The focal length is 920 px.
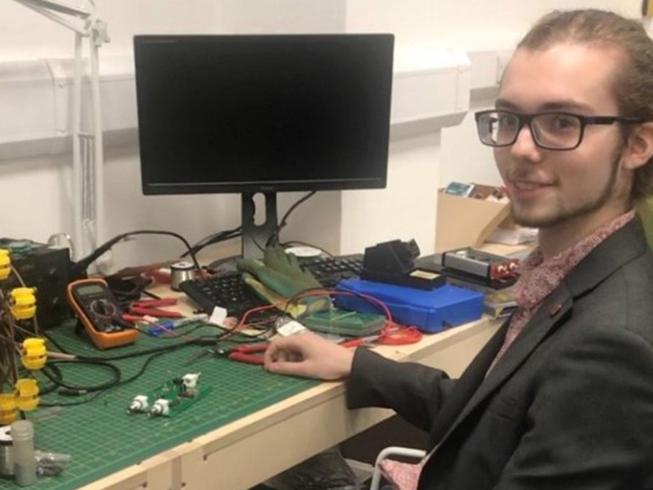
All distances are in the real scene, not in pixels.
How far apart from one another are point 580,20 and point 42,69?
115cm

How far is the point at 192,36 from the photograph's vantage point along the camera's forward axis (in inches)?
76.2

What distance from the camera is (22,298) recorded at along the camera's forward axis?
122 centimetres

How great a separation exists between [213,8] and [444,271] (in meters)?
0.92

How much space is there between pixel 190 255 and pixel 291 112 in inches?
17.6

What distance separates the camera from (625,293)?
47.1 inches

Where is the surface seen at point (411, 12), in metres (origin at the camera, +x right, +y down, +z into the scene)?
(0.23, -0.62, 2.45)

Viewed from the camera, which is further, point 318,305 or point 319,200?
point 319,200

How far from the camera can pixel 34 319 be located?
1431 mm

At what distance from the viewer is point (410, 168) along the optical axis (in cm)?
250

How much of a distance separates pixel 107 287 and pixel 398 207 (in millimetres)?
945

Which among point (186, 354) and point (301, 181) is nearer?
point (186, 354)

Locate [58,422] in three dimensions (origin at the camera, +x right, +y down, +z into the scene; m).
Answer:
(-0.39, 0.26, 1.34)

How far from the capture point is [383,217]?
2448 mm

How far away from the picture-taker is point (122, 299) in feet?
6.10

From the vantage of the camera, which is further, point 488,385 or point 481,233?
point 481,233

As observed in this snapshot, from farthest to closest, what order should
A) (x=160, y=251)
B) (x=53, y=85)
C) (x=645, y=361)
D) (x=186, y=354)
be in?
1. (x=160, y=251)
2. (x=53, y=85)
3. (x=186, y=354)
4. (x=645, y=361)

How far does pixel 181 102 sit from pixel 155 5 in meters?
0.38

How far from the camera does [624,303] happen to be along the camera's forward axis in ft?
3.86

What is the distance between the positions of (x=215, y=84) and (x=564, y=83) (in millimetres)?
926

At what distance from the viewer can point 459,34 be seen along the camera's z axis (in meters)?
2.77

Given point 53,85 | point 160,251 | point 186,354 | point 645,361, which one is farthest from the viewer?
point 160,251

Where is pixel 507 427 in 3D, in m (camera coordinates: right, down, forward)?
(0.25, 0.25, 1.26)
